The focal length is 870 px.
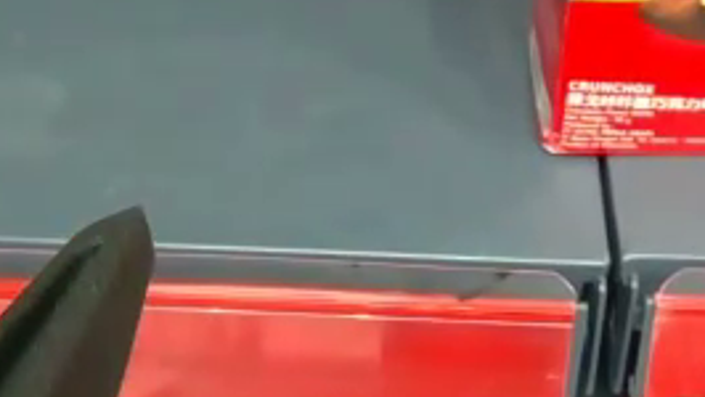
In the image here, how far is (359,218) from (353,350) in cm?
3.2

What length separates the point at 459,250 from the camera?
204mm

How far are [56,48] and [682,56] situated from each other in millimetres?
179

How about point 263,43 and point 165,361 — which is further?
point 263,43

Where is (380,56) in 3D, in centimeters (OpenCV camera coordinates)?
(0.9, -4.1, 25.7)

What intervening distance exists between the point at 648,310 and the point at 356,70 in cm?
11.0

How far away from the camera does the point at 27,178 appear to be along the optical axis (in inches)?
9.17

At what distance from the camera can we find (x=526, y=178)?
21.8 cm

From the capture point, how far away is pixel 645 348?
7.53 inches

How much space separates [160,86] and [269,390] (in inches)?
3.77

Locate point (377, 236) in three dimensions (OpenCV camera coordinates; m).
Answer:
(0.007, 0.010, 0.209)

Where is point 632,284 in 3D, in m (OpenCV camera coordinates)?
(0.065, 0.020, 0.194)

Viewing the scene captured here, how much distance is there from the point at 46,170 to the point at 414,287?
10.3 centimetres

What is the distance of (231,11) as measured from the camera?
0.278m

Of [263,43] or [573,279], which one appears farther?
[263,43]

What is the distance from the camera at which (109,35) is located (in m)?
0.273

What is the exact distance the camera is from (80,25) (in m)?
0.278

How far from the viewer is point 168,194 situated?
22.4 cm

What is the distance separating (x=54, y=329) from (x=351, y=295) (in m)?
0.107

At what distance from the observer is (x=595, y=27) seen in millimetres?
193

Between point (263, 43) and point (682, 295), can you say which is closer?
point (682, 295)
